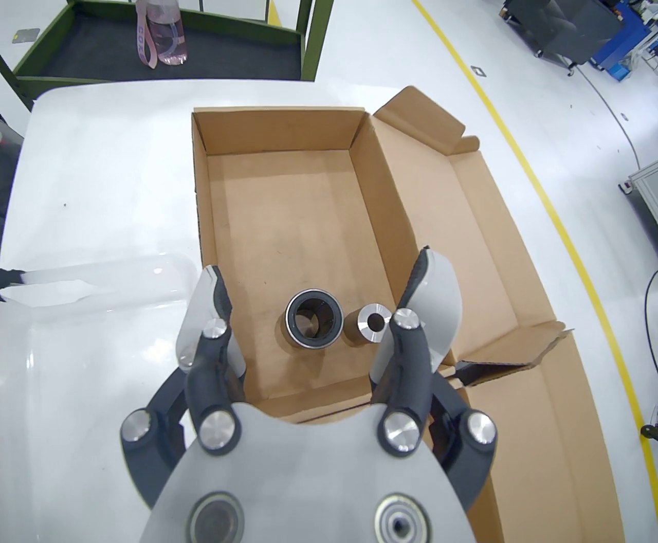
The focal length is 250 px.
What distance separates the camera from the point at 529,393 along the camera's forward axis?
280 mm

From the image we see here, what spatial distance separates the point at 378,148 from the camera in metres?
0.301

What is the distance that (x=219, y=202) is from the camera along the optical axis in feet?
0.991

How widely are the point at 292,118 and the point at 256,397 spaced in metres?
0.320

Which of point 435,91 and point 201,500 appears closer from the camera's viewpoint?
point 201,500

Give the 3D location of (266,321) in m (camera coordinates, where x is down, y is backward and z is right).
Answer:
(0.066, -0.269, -0.060)

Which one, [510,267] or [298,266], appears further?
[510,267]

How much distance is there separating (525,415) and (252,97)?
55.6 centimetres

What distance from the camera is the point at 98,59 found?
0.556 metres

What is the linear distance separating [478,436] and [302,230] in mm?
269

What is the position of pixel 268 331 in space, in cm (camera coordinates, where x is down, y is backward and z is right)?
(7.7, -26.6, -5.7)

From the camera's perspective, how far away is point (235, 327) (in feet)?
0.853

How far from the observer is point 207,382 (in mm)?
71

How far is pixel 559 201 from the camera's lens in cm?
143.9

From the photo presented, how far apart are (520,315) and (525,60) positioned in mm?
3104

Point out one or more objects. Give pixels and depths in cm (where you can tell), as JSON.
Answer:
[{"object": "dark-rimmed ring", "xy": [312, 319]}, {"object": "smaller steel bushing", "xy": [370, 324], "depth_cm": 24.9}]

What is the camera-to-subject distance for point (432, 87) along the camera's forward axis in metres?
1.488

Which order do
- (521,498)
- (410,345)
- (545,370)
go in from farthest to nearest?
(545,370) > (521,498) > (410,345)
